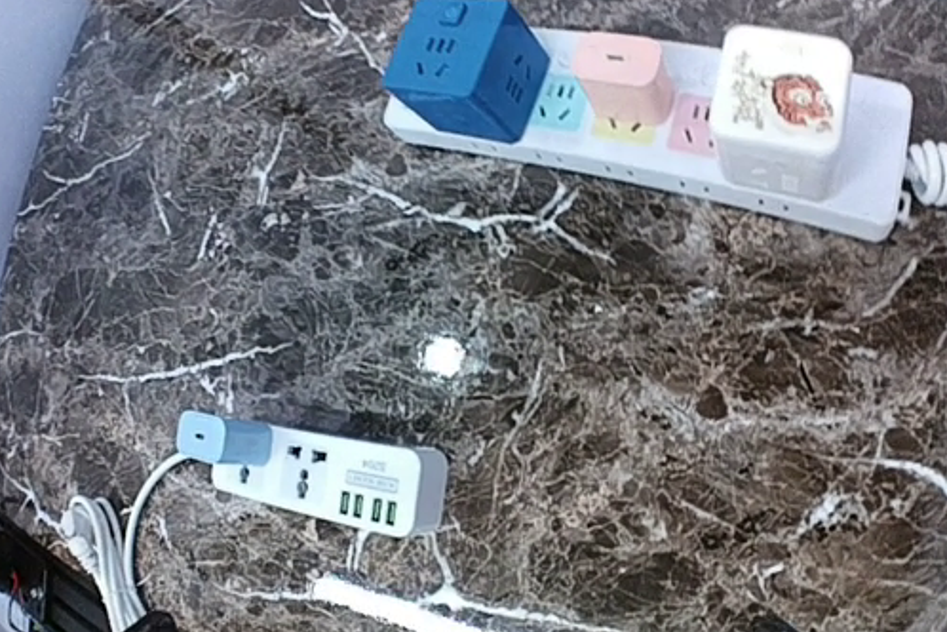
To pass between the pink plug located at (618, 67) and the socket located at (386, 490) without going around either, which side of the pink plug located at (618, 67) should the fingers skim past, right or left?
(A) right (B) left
B

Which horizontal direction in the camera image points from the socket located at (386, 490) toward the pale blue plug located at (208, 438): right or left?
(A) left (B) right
A

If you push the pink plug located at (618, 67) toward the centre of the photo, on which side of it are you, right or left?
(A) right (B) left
A

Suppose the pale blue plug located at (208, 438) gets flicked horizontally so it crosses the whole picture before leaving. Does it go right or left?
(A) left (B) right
B

